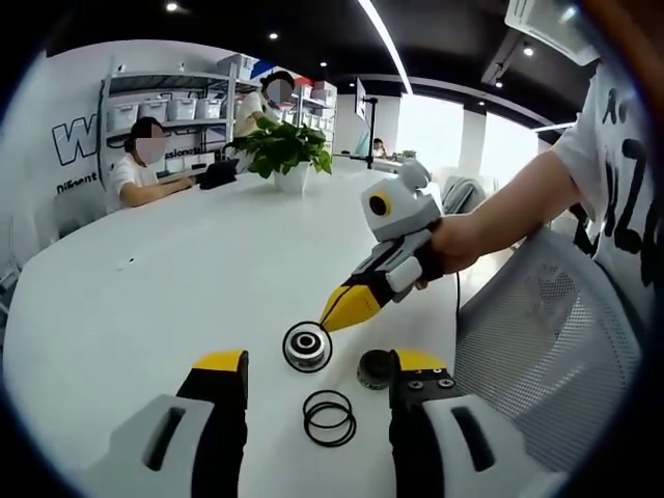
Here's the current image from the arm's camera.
Prompt: What distance is pixel [458, 84] from the camera at, in millimeters?
Response: It's about 2830 millimeters away.

Prompt: What's the spatial distance between pixel [174, 311] and pixel [458, 84], in millimeters?
Response: It comes to 5151 millimeters.

Prompt: So how far away from us is pixel [263, 259] in this picture, in millimeters?
Response: I'd say 392 millimeters.

Prompt: From the camera, how far is pixel [326, 312], in millimeters?
Response: About 185 millimeters from the camera.

Prompt: When you look at this photo, can you tell me which of the two, pixel [232, 372] or pixel [254, 391], is positioned farther away from the camera that took it?
Response: Looks like pixel [254, 391].

Prompt: How far back from the lens is pixel [488, 319], in millimeters?
Response: Estimated at 238 millimeters.

